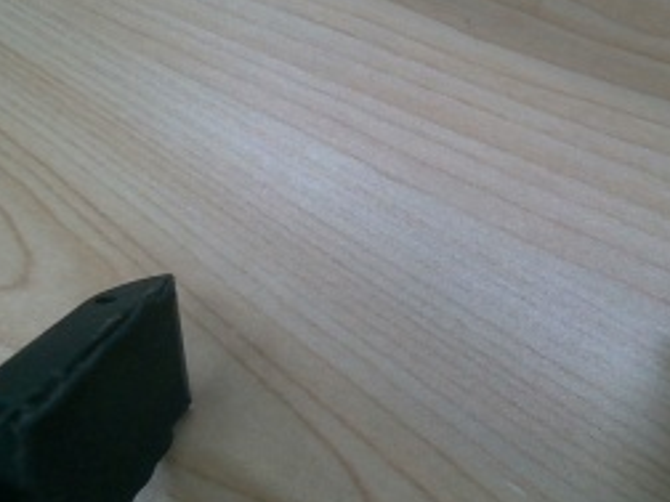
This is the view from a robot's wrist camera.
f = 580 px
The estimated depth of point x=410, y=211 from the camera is 11.6 centimeters.
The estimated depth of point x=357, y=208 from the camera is 11.7 centimeters.
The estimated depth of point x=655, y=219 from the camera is 11.0 centimeters.
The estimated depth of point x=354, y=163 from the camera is 12.2 centimeters.
